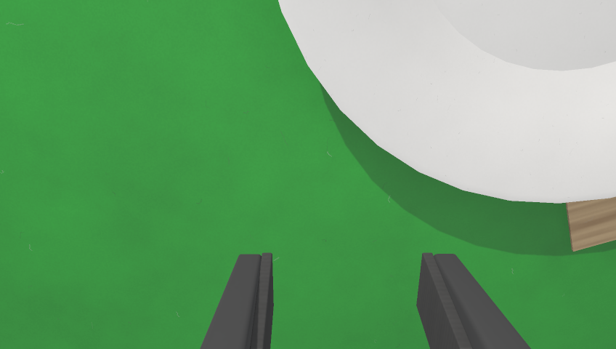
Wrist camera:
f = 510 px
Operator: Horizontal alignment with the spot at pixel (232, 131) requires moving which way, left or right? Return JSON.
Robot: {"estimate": "left"}
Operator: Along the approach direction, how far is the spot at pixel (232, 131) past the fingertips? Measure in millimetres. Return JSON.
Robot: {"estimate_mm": 108}
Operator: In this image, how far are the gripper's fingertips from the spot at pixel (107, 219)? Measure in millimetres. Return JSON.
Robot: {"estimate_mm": 153}
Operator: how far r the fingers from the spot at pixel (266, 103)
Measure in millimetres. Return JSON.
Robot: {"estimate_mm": 111}
